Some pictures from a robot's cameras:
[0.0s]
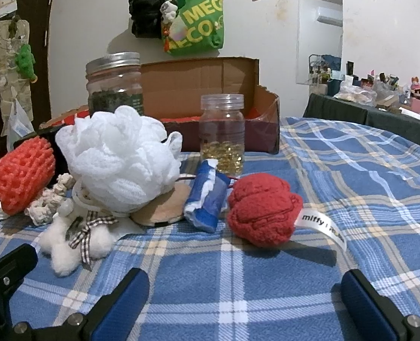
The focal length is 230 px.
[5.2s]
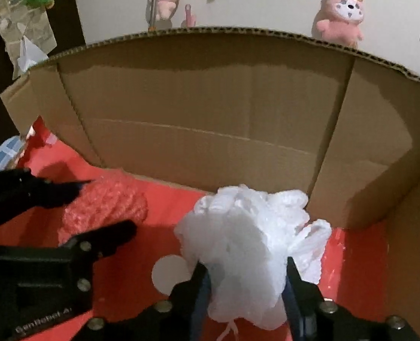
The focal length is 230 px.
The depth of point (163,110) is 6.2 inches.
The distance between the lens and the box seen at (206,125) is 6.0 inches.
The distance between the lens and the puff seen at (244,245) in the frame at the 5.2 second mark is 4.1 inches.
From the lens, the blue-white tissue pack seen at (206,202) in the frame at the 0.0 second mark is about 6.2 inches away.
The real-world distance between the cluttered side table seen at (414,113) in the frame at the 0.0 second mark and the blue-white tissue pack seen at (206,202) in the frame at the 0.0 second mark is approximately 46.7 inches.
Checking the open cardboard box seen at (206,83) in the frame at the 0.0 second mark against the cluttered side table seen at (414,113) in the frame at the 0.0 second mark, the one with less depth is the open cardboard box.
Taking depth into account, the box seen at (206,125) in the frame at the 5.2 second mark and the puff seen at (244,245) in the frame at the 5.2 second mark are 3.3 inches apart.
